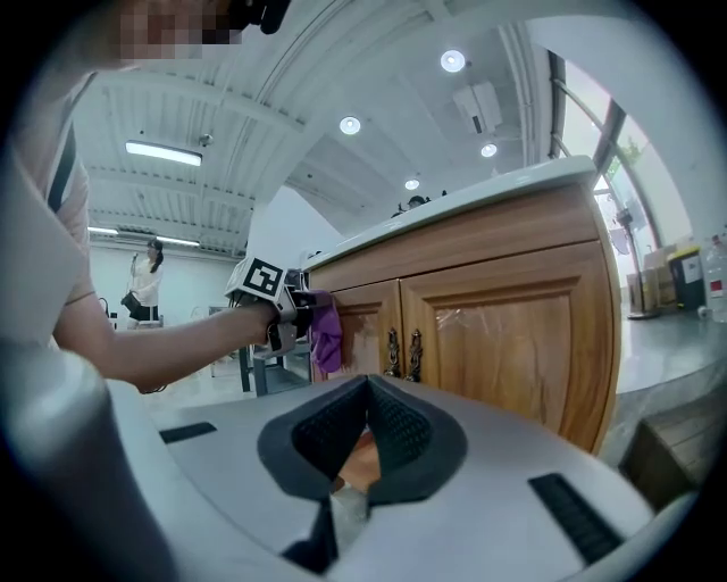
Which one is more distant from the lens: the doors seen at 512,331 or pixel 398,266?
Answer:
pixel 398,266
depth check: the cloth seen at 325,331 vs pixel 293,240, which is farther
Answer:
pixel 293,240
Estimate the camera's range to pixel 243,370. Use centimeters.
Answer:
119
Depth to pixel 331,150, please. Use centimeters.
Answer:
454
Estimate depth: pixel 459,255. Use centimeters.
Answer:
21
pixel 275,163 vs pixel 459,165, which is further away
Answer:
pixel 459,165
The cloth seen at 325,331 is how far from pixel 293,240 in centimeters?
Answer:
411
